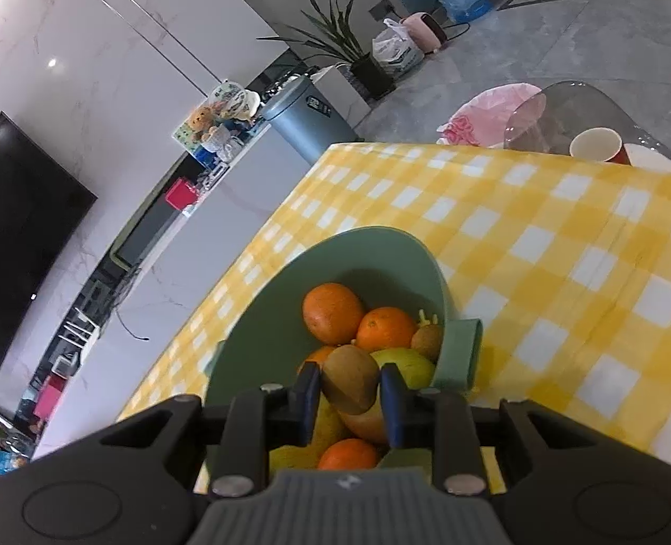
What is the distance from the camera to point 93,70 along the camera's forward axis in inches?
55.83

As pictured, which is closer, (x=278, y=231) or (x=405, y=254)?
(x=405, y=254)

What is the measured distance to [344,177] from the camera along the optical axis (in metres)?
0.54

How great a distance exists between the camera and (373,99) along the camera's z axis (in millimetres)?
1873

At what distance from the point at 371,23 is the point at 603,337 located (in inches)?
90.38

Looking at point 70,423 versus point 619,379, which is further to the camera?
point 70,423

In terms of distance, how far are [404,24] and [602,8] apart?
1.02 m

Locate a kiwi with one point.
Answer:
(350, 379)

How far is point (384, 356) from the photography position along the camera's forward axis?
221 mm

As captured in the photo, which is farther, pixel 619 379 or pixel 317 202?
pixel 317 202

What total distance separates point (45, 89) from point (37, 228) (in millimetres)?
661

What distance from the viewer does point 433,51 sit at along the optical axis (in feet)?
5.95

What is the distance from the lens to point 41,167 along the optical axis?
138.7 centimetres

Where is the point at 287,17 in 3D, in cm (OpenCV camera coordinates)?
(-26.4, -133.7, 175.4)

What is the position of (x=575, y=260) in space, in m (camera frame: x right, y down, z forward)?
(0.157, -0.008, 0.224)

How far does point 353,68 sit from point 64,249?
168.9cm

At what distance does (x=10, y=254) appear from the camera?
1.42 metres

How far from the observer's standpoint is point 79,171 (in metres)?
1.54
